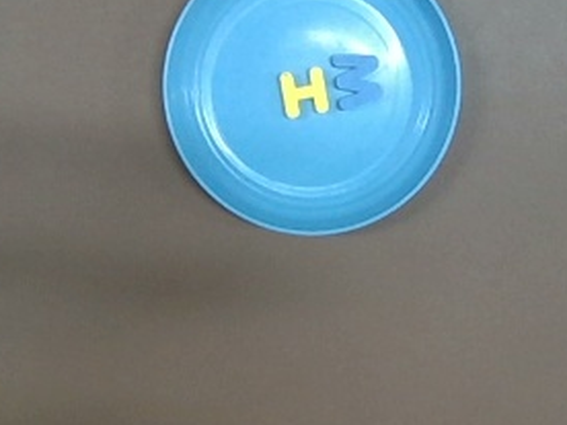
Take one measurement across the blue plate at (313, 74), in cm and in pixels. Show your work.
Real size: about 19.8 cm
Opposite edges: (163, 85), (459, 85)
Apparent size = 459 - 163 = 296 px
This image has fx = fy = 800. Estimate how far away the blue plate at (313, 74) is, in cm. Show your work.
Distance = focal length * real size / apparent size = 800 * 19.8 / 296 = 53.5 cm
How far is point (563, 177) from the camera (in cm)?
55.8
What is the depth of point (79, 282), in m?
0.584
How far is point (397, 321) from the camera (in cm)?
58.1
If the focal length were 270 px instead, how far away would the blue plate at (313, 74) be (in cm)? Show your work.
Distance = focal length * real size / apparent size = 270 * 19.8 / 296 = 18.1 cm
